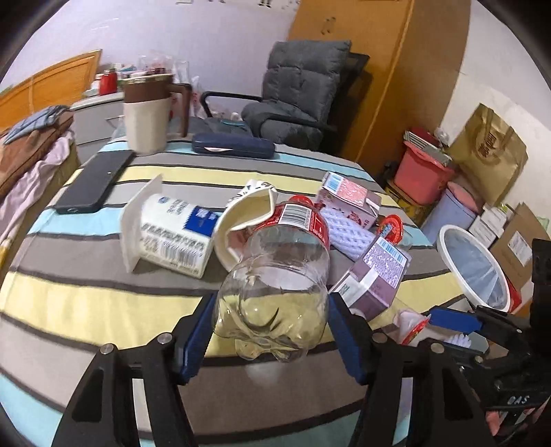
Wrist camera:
- Tell me how far into the scene the surface at (164, 308) sits, measured from the camera. [inches] Answer in a sentence.
- I'd estimate 5.0 inches.
- Say the depth of the white tub at pixel (169, 236). [inches] Tell me briefly.
- Depth: 4.8 inches.
- Point to the jug.
- (148, 113)
- How far away from the viewer does the surface at (263, 280) sit? [inches] Tell me briefly.
- About 3.7 inches.
- Who's farther from the camera here, the case at pixel (232, 145) or the surface at (178, 341)? Tell me briefly.
- Probably the case at pixel (232, 145).
